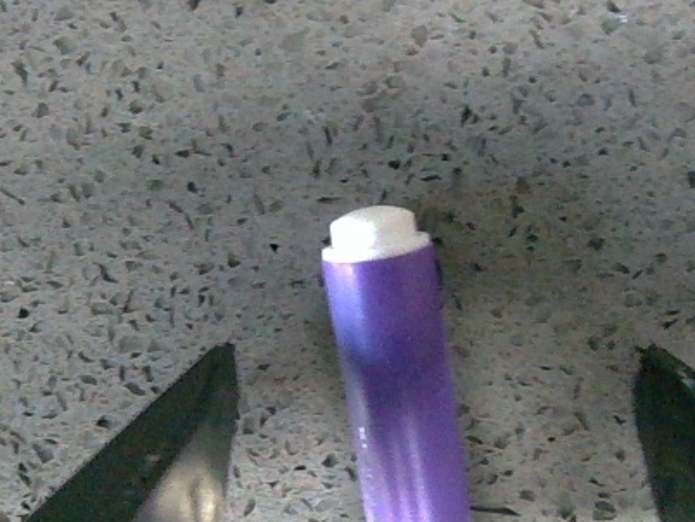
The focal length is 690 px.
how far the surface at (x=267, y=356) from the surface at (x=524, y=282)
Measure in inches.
1.6
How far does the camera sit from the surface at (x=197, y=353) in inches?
4.2
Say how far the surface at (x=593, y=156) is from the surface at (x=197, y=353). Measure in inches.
2.6
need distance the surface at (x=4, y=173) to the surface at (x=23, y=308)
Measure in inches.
0.8
